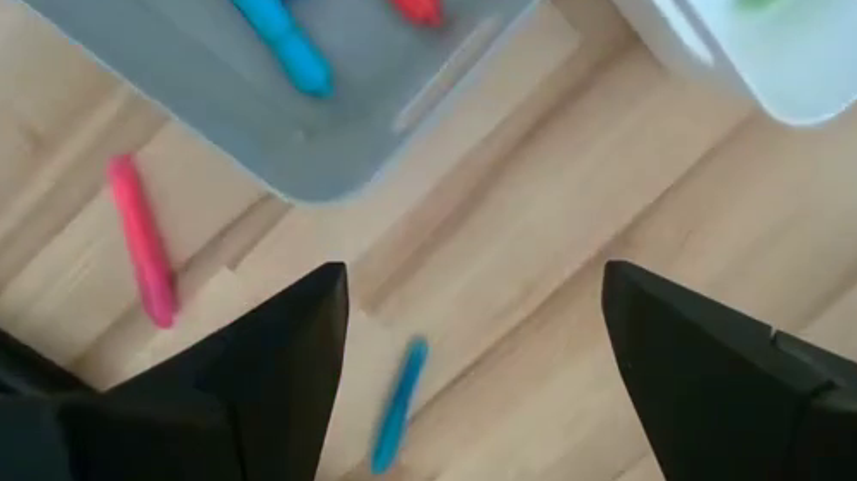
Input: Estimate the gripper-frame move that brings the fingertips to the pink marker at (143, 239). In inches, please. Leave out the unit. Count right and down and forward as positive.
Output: -5.9, 2.2, 5.8
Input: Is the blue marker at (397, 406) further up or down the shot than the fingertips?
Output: Down
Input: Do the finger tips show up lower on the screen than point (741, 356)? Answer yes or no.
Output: No
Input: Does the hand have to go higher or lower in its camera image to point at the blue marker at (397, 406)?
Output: down
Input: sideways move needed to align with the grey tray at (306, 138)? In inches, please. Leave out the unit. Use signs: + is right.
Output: -2.7
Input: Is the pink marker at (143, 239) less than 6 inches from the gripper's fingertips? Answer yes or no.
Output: No
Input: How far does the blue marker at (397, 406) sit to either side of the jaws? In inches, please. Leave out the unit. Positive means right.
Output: -1.2
